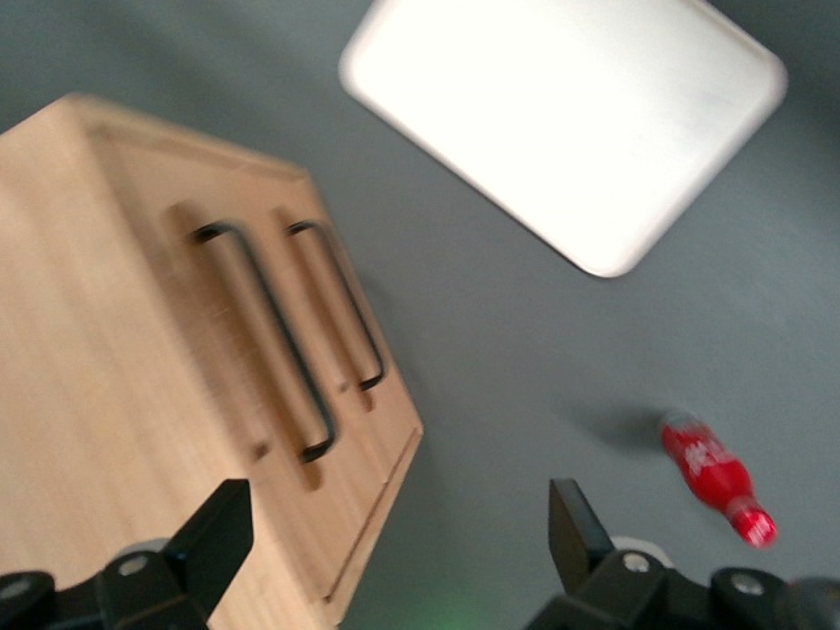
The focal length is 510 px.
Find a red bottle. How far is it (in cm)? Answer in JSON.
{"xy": [715, 475], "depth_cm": 45.5}
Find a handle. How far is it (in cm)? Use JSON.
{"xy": [217, 229], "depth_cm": 33.6}
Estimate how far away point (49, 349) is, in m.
0.29
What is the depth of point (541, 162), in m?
0.55
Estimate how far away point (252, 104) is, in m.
0.58
